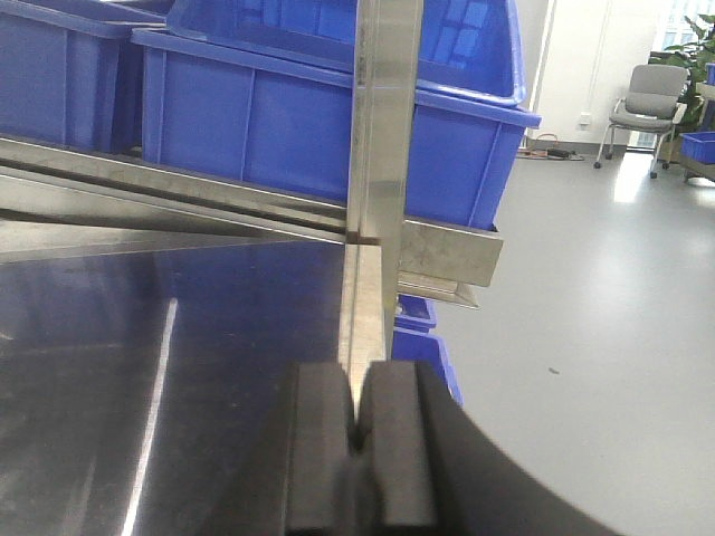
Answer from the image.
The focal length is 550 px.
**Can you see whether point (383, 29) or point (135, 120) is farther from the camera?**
point (135, 120)

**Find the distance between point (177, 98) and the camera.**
65.2cm

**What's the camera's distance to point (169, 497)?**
27.8cm

